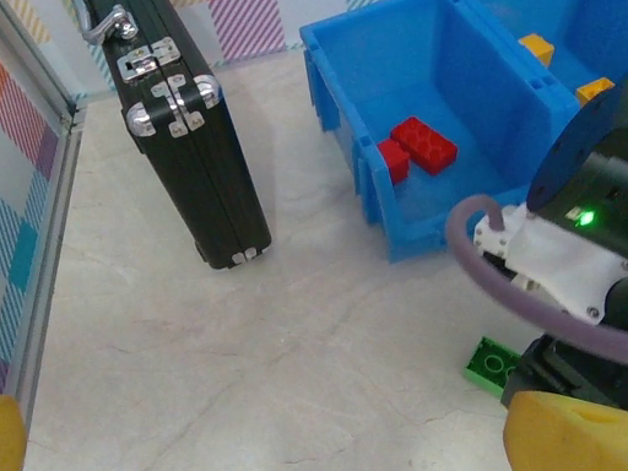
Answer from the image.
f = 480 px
how far forward along the tool axis is the green lego relative to the finger tips
[cm] No need to be exact. Answer in JSON. -> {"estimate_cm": 22}
Identify whether the green lego is left or right of the gripper in the image. Answer in JSON. -> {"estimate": "right"}
